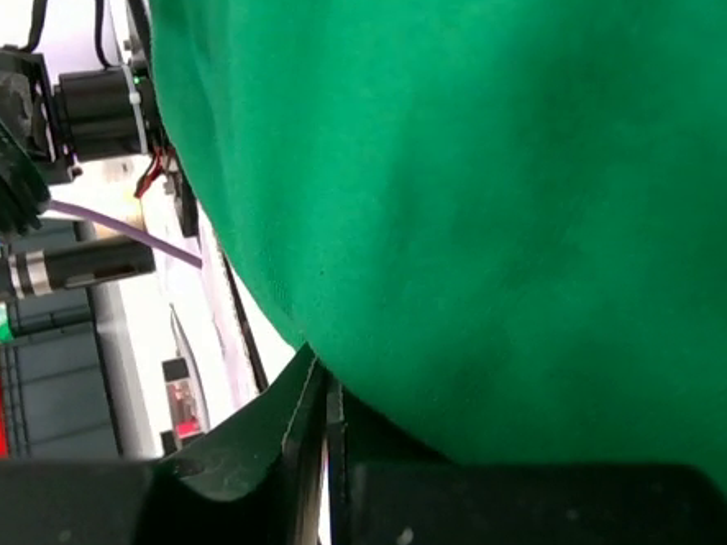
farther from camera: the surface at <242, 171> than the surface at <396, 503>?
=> yes
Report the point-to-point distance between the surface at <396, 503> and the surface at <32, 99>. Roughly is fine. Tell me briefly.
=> Close to 46 cm.
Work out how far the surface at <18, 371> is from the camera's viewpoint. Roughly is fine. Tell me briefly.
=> About 232 cm.
